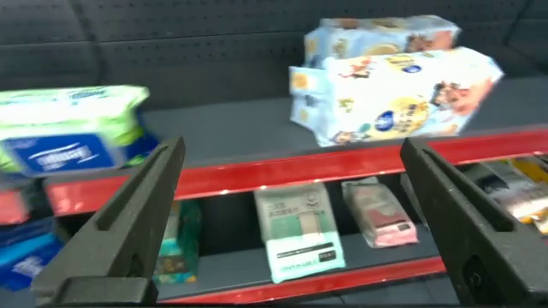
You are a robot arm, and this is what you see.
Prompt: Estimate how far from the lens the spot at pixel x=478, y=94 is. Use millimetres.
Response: 336 millimetres

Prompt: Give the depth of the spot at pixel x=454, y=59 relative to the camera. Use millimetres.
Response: 338 millimetres

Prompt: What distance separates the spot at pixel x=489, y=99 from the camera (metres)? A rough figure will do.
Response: 0.46 metres

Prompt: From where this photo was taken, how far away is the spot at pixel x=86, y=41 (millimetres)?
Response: 518 millimetres

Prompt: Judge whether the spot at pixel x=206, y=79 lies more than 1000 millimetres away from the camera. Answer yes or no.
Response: no

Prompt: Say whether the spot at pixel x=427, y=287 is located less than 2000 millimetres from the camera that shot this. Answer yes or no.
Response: yes

